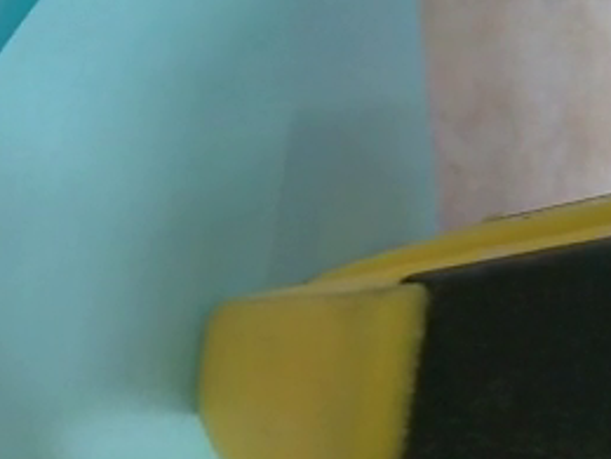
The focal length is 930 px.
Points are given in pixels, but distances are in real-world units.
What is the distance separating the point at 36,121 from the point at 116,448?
0.040 metres

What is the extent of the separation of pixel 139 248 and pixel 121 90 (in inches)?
0.74

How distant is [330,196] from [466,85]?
4.3cm

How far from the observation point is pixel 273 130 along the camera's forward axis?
4.99 inches

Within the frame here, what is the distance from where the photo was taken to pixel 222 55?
118 mm

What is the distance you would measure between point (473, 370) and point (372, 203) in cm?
7.9

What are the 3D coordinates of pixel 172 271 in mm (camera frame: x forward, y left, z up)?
(114, 16, -5)

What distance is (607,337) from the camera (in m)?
0.065

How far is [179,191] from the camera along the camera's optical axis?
4.46 inches

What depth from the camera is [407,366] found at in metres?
0.072

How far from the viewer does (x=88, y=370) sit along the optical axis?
104 mm

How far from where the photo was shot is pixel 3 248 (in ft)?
0.311

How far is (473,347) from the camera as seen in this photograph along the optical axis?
0.069 m

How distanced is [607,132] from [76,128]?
0.468ft

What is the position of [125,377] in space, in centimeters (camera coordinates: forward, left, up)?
(10.9, 2.2, -1.8)

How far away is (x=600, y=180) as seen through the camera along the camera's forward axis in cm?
21.1

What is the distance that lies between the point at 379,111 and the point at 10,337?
73 mm

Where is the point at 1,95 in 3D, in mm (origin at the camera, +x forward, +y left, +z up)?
(94, 32, 14)
